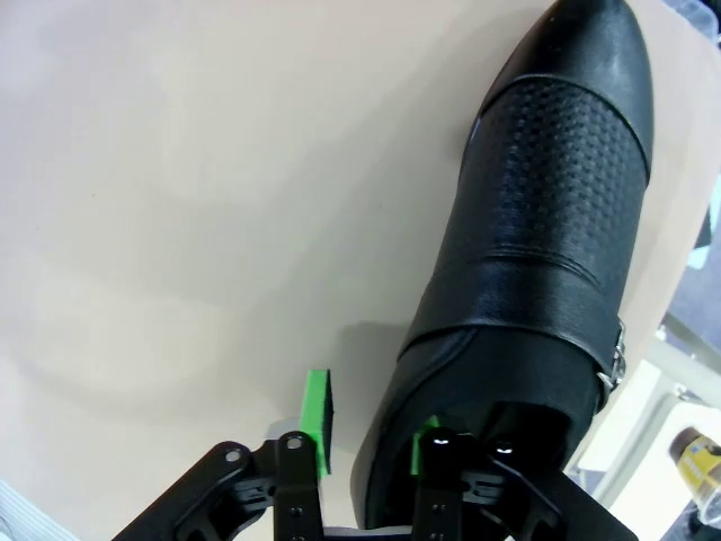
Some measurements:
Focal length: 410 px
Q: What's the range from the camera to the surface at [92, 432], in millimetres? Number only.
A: 244
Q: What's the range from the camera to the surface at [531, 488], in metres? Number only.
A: 0.08
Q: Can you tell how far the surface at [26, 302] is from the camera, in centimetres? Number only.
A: 22
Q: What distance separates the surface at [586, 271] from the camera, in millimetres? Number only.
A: 106
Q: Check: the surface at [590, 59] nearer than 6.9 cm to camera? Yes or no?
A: no
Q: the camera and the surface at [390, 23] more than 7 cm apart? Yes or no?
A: yes
